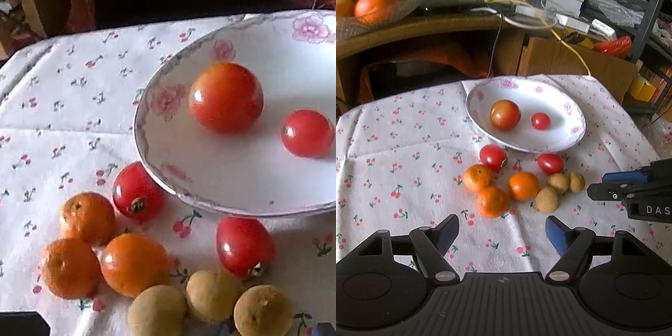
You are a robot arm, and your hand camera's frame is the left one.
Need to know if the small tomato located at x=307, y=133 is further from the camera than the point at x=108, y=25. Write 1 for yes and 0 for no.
0
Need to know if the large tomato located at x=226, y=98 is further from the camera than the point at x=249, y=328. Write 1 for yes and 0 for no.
1
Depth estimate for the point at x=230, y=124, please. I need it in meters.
0.263 meters.
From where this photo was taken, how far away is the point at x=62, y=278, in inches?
9.1 inches.
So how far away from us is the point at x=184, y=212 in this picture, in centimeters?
26.1 centimeters.
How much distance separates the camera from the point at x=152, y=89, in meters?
0.298 meters.
